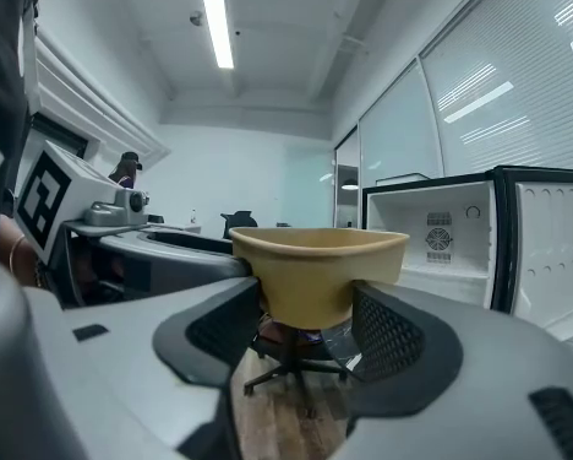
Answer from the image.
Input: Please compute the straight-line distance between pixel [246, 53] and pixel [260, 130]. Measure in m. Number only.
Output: 1.24
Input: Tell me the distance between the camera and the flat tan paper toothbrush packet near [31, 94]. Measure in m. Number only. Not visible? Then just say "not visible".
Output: not visible
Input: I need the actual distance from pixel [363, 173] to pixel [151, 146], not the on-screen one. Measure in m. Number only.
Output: 3.07
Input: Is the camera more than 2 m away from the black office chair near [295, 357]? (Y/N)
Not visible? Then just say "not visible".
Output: N
